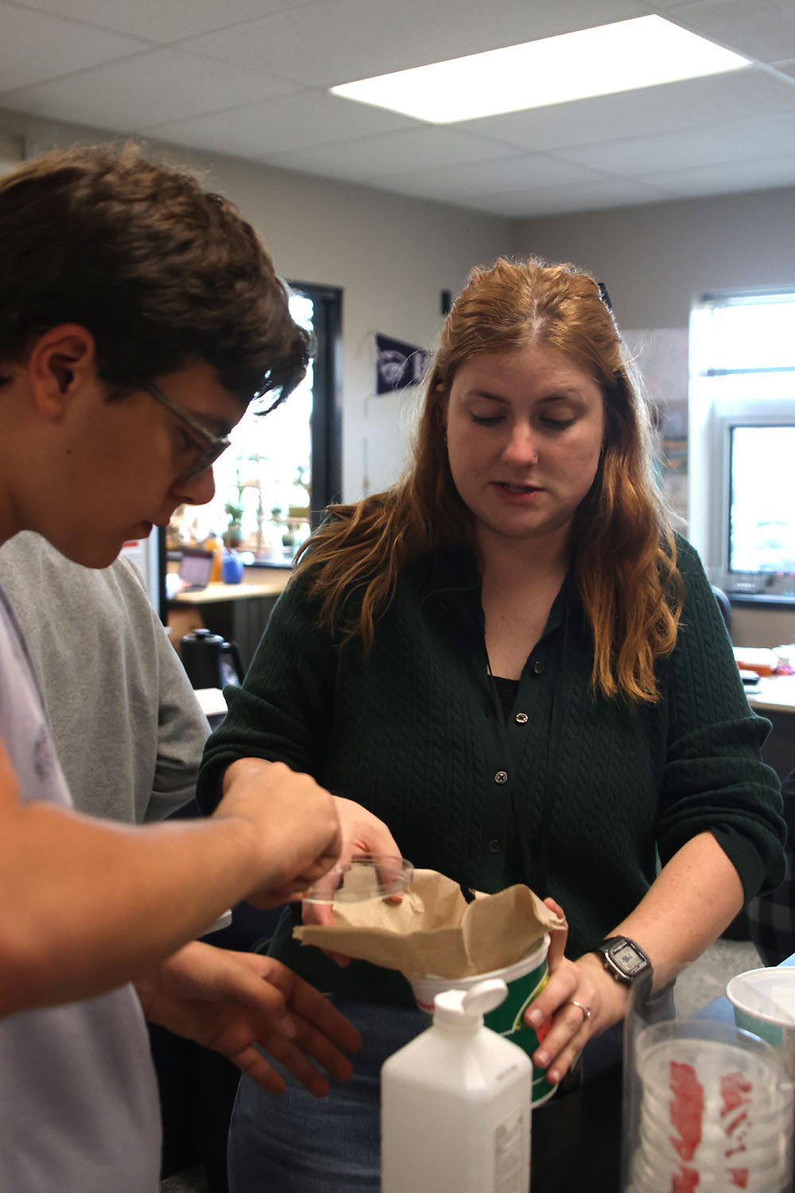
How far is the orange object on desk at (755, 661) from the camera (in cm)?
421.5
